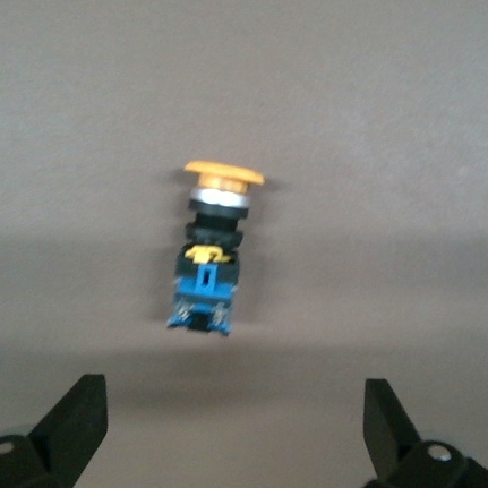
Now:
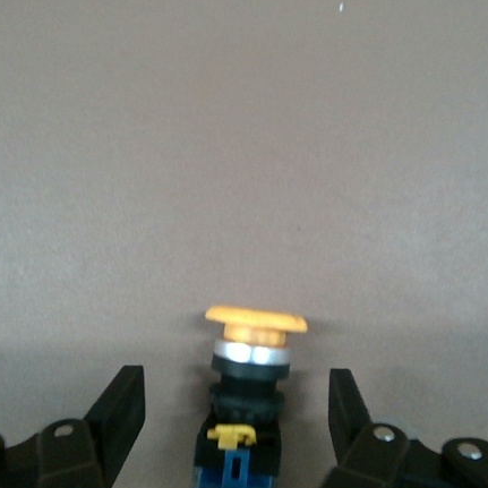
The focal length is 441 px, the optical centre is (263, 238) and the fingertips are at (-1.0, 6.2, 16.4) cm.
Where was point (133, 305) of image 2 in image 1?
[121, 158]
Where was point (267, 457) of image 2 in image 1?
[230, 271]
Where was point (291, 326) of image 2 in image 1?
[252, 179]
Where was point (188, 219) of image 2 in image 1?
[168, 88]
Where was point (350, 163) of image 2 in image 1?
[309, 50]
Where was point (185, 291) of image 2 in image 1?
[165, 149]
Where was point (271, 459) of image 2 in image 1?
[232, 272]
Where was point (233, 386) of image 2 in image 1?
[205, 221]
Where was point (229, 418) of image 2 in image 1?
[203, 243]
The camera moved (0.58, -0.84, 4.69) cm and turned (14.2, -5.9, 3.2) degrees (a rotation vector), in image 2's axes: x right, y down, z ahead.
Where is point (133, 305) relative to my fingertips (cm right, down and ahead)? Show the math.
Same point in image 1: (121, 158)
Lens distortion: small
Without the rotation = (121, 158) rotated by (-14.2, 5.9, -3.2) degrees = (170, 275)
Disparity in x = 170 - 133 = 37 px
Pixels from centre = 170 - 263 = -93 px
Depth = (focal length · move right - pixels from centre · move ahead) / disparity = (441 · 0.58 - (-93) · 4.69) / 37 = (255.78 - (-436.17)) / 37 = 691.95 / 37 = 18.7 cm
Right of the camera = (x - centre x) · depth / focal length = (133 - 263) · 18.7 / 441 = -5.5 cm
Down from the camera = (y - centre y) · depth / focal length = (305 - 238) · 18.7 / 441 = 2.8 cm
From the fingertips = (right, down, depth) - fingertips = (-5.5, 2.8, 18.7) - (-1.0, 6.2, 16.4) = (-4.5, -3.4, 2.3) cm
Would closing now pinch that exact spot? no
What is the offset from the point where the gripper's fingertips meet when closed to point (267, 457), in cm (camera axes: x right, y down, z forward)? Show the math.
Same point in image 1: (230, 271)
Lens distortion: small
Without the rotation = (230, 271) rotated by (-14.2, 5.9, -3.2) degrees = (280, 386)
Disparity in y = 386 - 457 = -71 px
Pixels from centre = 386 - 238 = 148 px
Depth = (focal length · move down - pixels from centre · move ahead) / disparity = (441 · (-0.84) - 148 · 4.69) / (-71) = (-370.44 - 694.12) / (-71) = -1064.56 / (-71) = 15.0 cm
Right of the camera = (x - centre x) · depth / focal length = (267 - 263) · 15.0 / 441 = 0.1 cm
Down from the camera = (y - centre y) · depth / focal length = (457 - 238) · 15.0 / 441 = 7.4 cm
From the fingertips = (right, down, depth) - fingertips = (0.1, 7.4, 15.0) - (-1.0, 6.2, 16.4) = (1.1, 1.2, -1.4) cm
Would closing now pinch that exact spot? maybe
